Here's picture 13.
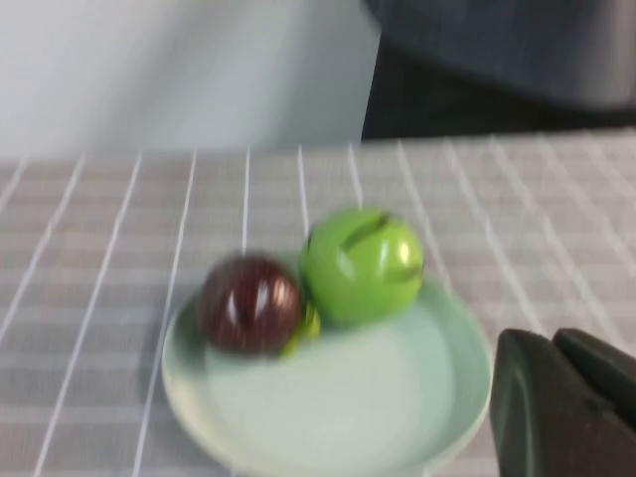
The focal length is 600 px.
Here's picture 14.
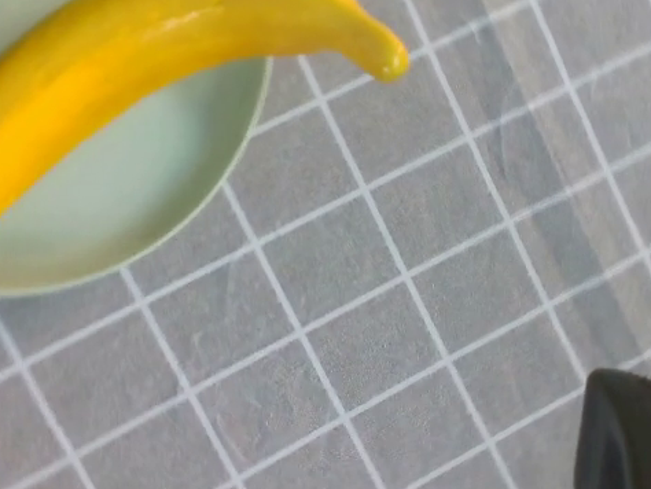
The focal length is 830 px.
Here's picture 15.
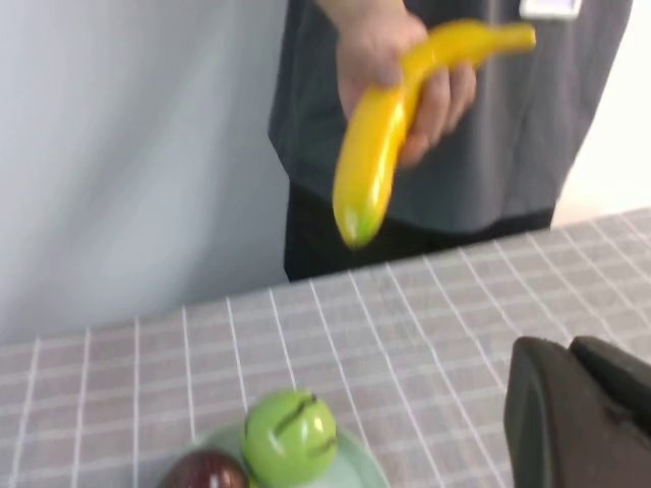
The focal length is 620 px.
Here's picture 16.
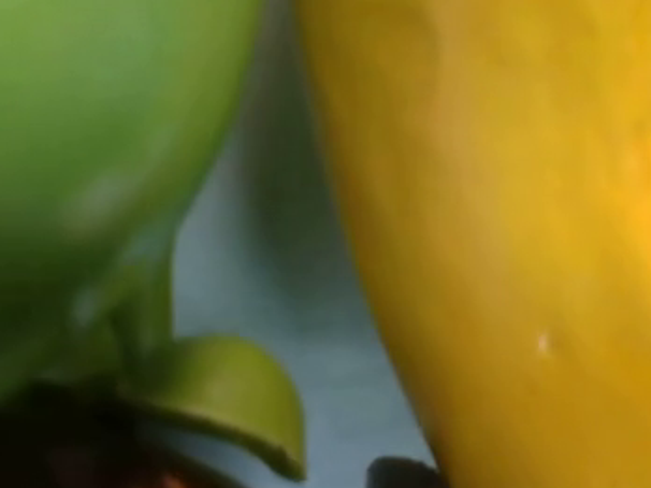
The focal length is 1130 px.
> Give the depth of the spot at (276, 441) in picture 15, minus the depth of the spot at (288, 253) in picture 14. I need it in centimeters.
13.4
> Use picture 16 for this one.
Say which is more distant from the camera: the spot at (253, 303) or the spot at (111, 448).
spot at (253, 303)
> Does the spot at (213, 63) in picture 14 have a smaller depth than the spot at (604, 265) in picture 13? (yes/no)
yes
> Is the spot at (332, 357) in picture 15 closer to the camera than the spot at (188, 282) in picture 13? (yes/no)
no
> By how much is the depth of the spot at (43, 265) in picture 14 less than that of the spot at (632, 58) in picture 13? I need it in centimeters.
27.0
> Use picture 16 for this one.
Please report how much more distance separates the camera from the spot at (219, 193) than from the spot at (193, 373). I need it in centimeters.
2.9
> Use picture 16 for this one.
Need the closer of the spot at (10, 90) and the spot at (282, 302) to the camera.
spot at (10, 90)
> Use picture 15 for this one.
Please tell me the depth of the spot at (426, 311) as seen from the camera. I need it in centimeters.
68.9
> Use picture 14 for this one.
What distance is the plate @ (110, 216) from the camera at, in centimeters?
32.2
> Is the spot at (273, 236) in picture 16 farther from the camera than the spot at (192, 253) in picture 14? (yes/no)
no
